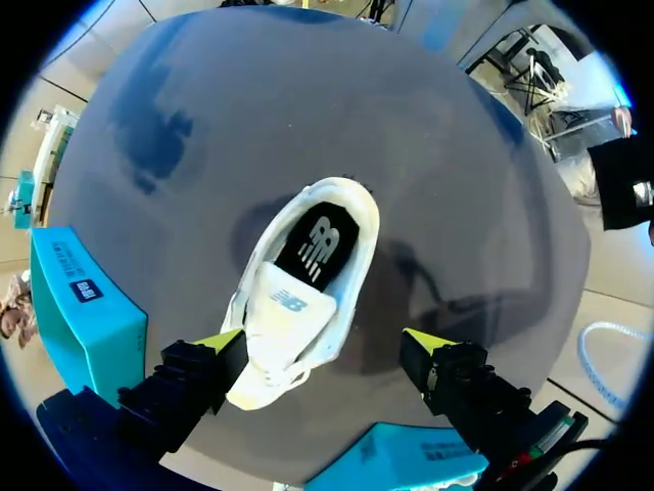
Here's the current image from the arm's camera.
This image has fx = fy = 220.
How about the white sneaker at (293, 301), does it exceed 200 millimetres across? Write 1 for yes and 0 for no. 0
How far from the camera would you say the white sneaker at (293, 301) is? It's 15.3 centimetres away.
